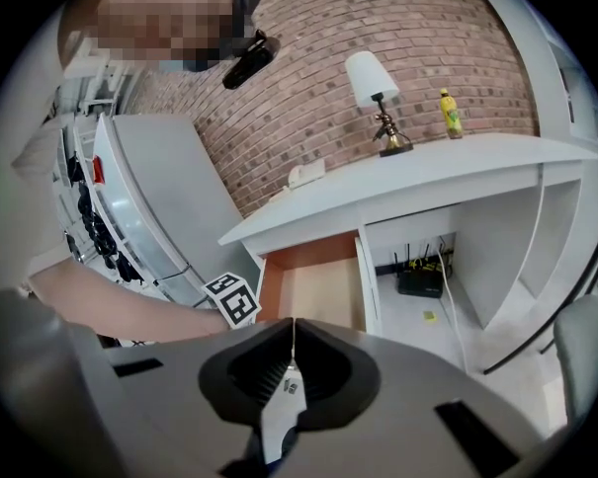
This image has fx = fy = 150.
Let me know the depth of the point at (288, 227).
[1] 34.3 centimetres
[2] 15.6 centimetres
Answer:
1
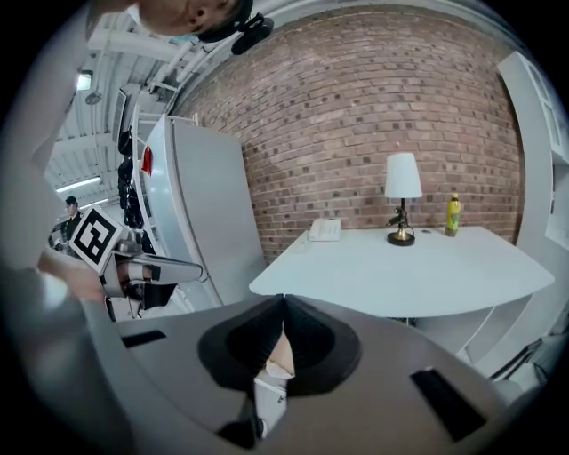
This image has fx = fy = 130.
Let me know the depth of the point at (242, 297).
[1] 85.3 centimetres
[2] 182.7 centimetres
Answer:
1
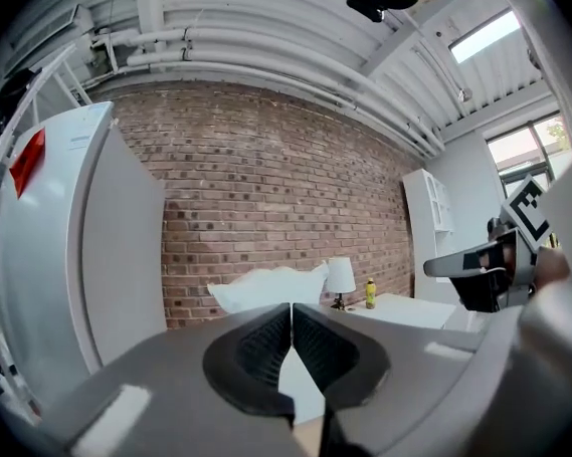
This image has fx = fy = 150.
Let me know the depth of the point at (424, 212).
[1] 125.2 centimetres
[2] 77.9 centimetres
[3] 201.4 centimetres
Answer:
1
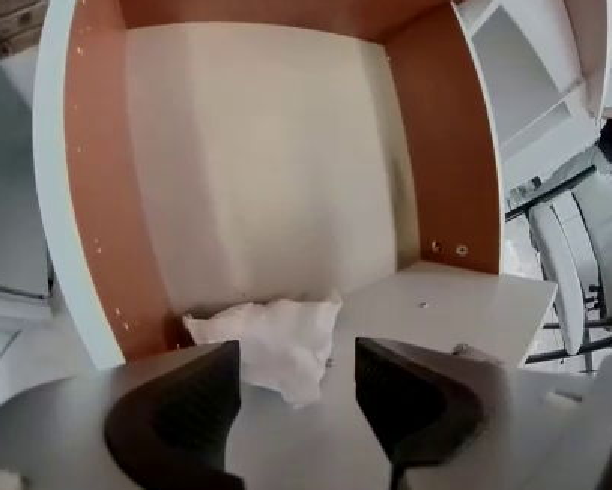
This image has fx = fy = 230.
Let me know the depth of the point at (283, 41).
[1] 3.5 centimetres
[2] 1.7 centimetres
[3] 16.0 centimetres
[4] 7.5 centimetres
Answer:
3
